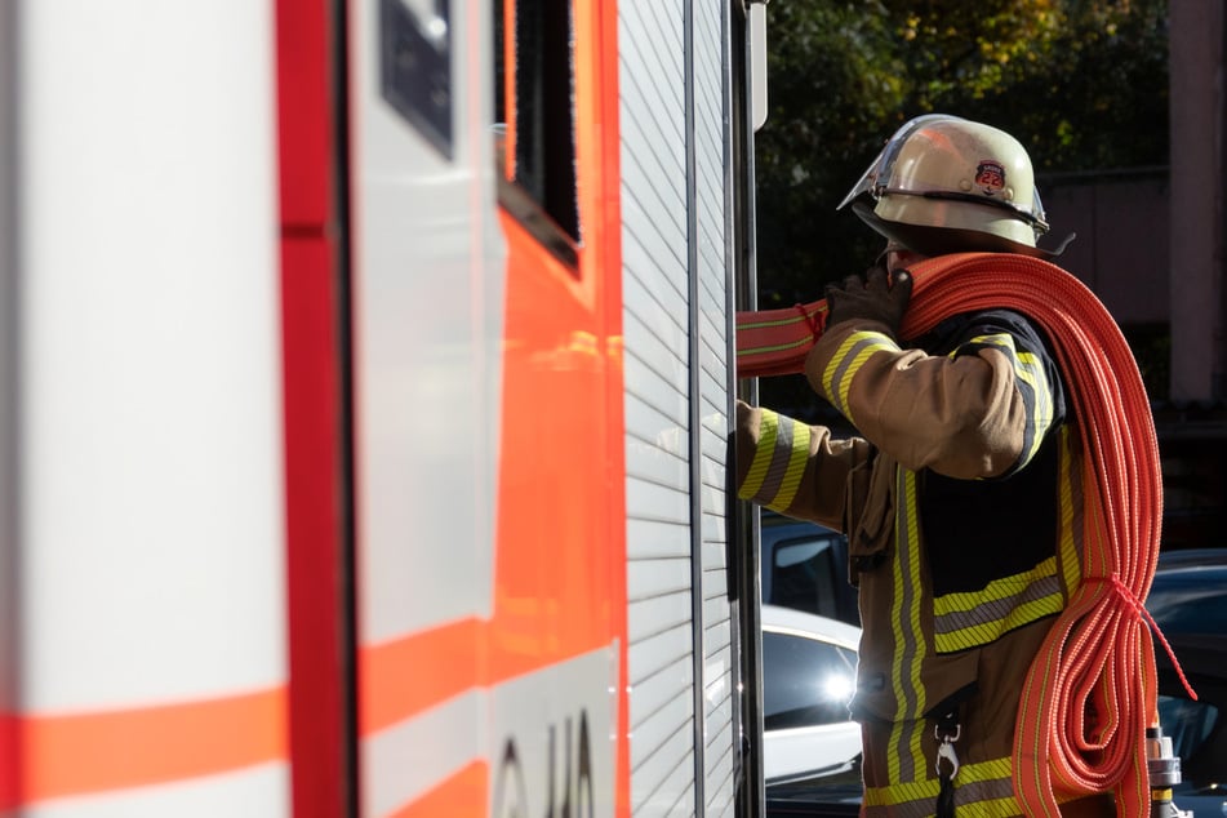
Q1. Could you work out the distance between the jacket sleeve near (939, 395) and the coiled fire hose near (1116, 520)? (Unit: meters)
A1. 0.328 m

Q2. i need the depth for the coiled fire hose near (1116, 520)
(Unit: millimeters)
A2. 3510 mm

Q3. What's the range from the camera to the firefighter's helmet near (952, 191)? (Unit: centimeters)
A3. 376.2 cm

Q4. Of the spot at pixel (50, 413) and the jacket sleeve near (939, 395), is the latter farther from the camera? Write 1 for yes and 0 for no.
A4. 1

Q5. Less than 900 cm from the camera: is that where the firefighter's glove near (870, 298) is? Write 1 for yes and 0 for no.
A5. 1

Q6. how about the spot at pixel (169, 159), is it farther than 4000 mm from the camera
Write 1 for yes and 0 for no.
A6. 0

